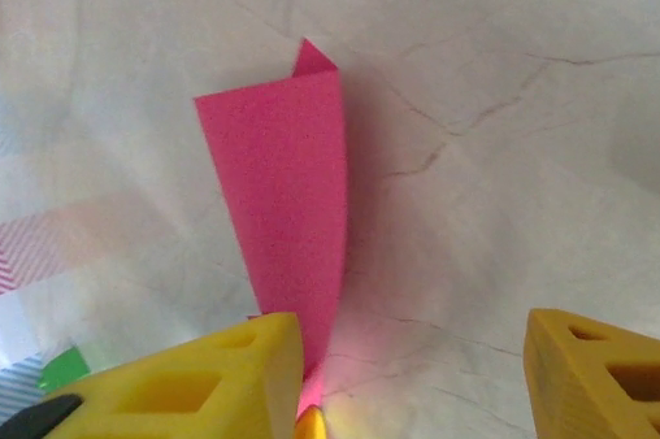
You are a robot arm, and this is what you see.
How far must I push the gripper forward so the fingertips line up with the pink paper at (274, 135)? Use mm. 75 millimeters.
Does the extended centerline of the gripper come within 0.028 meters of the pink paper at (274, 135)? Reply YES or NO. NO.
